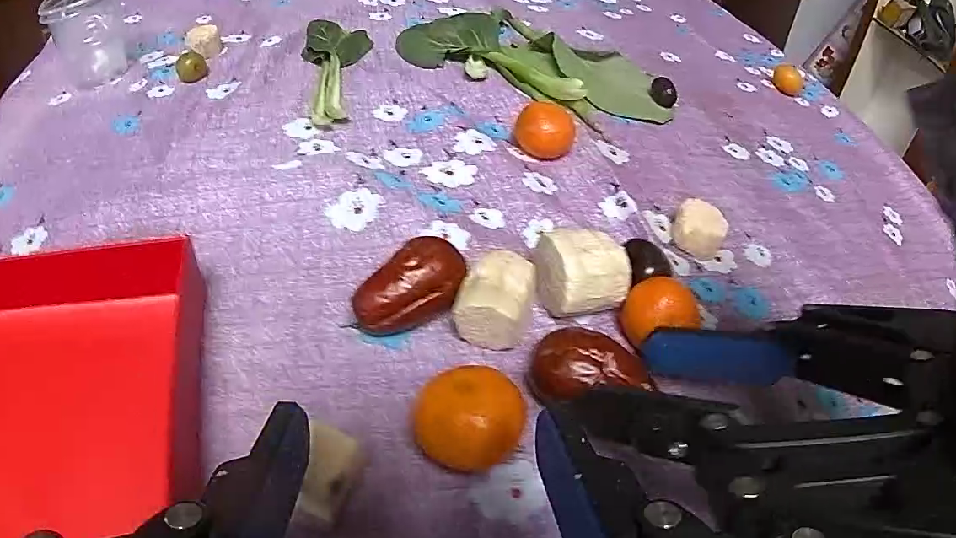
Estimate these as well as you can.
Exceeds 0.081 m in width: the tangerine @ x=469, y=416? No.
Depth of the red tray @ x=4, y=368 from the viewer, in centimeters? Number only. 17.0
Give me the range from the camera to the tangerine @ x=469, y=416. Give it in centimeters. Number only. 15.3
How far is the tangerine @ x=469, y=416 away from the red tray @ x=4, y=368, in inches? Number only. 7.8
